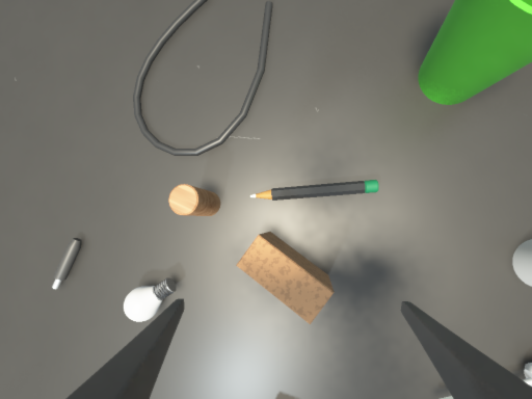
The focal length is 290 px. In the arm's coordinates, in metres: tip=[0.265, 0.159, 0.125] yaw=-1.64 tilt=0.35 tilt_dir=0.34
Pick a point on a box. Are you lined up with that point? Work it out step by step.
Box: at (287, 275)
Where the gripper would land: (299, 271)
Offset right in the picture ≈ -0.008 m
Offset up in the picture ≈ -0.003 m
Picture right, in the arm's axes = (cos(yaw), sin(yaw)) = (cos(-1.64), sin(-1.64)) = (-0.069, -0.998)
Picture up, in the arm's axes = (-sin(yaw), cos(yaw)) = (0.998, -0.069)
Move = offset right × picture right + offset up × picture up = -0.008 × (-0.069, -0.998) + (-0.003) × (0.998, -0.069) = (-0.002, 0.008) m
Goal = tip + move = (0.265, 0.159) + (-0.002, 0.008) = (0.263, 0.167) m
Distance to move = √((-0.002)² + 0.008²) = 0.008 m
Lined up (within 0.02 m)? 0.008 < 0.02, so yes
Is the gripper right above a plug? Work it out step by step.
Plug: at (67, 262)
Where the gripper would land: (299, 271)
Offset right in the picture ≈ -0.215 m
Offset up in the picture ≈ -0.008 m, after correcting for the viewing angle (in raw pixels, the point is above the landing spot)
Picture right, in the arm's axes = (cos(yaw), sin(yaw)) = (cos(-1.64), sin(-1.64)) = (-0.069, -0.998)
Picture up, in the arm's axes = (-sin(yaw), cos(yaw)) = (0.998, -0.069)
Move = offset right × picture right + offset up × picture up = -0.215 × (-0.069, -0.998) + (-0.008) × (0.998, -0.069) = (0.007, 0.215) m
Goal = tip + move = (0.265, 0.159) + (0.007, 0.215) = (0.272, 0.374) m
Distance to move = √(0.007² + 0.215²) = 0.215 m
Lined up (within 0.02 m)? 0.215 ≥ 0.02, so no
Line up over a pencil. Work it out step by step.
Pencil: at (320, 190)
Where the gripper would land: (299, 271)
Offset right in the picture ≈ 0.016 m
Offset up in the picture ≈ 0.057 m
Picture right, in the arm's axes = (cos(yaw), sin(yaw)) = (cos(-1.64), sin(-1.64)) = (-0.069, -0.998)
Picture up, in the arm's axes = (-sin(yaw), cos(yaw)) = (0.998, -0.069)
Move = offset right × picture right + offset up × picture up = 0.016 × (-0.069, -0.998) + 0.057 × (0.998, -0.069) = (0.056, -0.020) m
Goal = tip + move = (0.265, 0.159) + (0.056, -0.020) = (0.321, 0.139) m
Distance to move = √(0.056² + (-0.020)²) = 0.059 m
Lined up before the move (within 0.02 m)? 0.059 ≥ 0.02, so no
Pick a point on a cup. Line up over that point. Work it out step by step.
Cup: at (477, 49)
Where the gripper would land: (299, 271)
Offset right in the picture ≈ 0.099 m
Offset up in the picture ≈ 0.129 m
Picture right, in the arm's axes = (cos(yaw), sin(yaw)) = (cos(-1.64), sin(-1.64)) = (-0.069, -0.998)
Picture up, in the arm's axes = (-sin(yaw), cos(yaw)) = (0.998, -0.069)
Move = offset right × picture right + offset up × picture up = 0.099 × (-0.069, -0.998) + 0.129 × (0.998, -0.069) = (0.122, -0.108) m
Goal = tip + move = (0.265, 0.159) + (0.122, -0.108) = (0.387, 0.051) m
Distance to move = √(0.122² + (-0.108)²) = 0.163 m
Lined up before the move (within 0.02 m)? 0.163 ≥ 0.02, so no
